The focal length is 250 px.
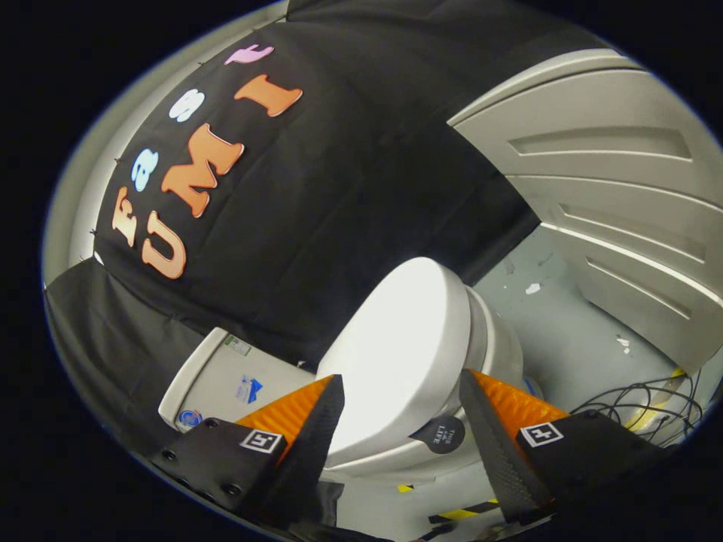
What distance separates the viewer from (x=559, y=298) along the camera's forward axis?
48.8 centimetres

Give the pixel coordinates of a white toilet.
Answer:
(491, 346)

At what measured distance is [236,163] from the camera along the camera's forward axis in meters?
0.86

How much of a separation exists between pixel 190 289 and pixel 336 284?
0.85 metres

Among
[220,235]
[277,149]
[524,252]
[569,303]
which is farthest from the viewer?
[220,235]

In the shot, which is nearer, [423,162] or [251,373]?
[251,373]

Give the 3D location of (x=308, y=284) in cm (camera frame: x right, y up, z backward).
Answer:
(-24.4, -7.1, -111.1)

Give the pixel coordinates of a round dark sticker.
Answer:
(440, 434)

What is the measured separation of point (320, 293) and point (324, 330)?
248 millimetres

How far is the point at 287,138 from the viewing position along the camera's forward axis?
2.714ft

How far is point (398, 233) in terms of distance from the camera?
3.277ft

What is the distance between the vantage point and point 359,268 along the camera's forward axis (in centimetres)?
106.8

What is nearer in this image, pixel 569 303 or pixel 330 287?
pixel 569 303

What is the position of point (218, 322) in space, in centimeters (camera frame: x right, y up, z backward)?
(-83.7, -32.1, -122.8)

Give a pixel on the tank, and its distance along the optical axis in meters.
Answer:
(224, 376), 0.450 meters

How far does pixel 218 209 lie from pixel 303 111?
1.935ft

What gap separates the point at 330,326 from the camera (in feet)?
4.01

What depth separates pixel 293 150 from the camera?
851 millimetres

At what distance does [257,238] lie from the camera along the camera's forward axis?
1008 mm

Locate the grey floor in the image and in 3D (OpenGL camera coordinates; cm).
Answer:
(574, 324), at (48.8, -13.9, -40.3)

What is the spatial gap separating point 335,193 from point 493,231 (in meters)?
0.71
